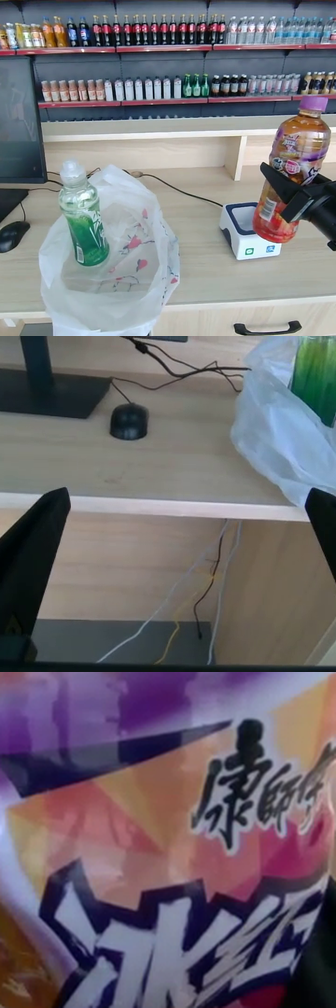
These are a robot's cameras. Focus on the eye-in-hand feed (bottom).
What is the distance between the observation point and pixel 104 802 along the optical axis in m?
0.064

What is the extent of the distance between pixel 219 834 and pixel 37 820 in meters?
0.022

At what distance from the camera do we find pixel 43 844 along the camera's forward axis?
0.067 metres

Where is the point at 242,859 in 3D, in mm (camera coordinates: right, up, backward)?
(9, -2, -71)

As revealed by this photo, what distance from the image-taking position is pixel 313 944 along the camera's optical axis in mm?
87

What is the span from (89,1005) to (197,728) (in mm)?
41

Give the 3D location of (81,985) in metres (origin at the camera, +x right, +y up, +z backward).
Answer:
(-0.012, -0.020, -0.075)

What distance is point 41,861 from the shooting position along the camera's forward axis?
0.222 feet

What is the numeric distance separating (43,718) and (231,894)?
0.032m

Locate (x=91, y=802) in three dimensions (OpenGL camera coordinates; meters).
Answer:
(-0.009, 0.004, -0.064)

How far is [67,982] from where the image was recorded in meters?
0.076

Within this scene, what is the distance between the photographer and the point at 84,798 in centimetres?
6.4

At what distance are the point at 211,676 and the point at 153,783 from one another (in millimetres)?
13

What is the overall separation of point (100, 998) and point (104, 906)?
0.015 metres

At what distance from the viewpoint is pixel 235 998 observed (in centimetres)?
8.2

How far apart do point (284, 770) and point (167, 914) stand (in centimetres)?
2.2

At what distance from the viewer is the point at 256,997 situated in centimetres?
8.3

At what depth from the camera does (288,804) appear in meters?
0.070
